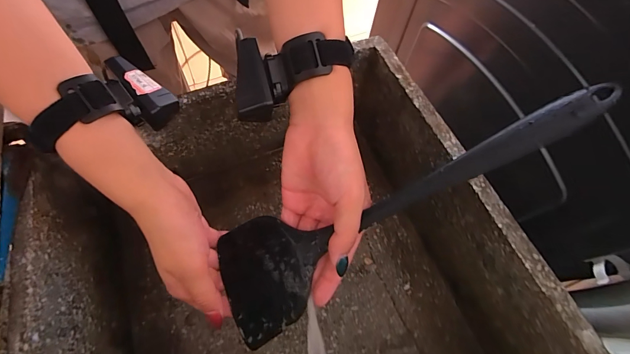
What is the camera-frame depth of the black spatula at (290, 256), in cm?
25.5
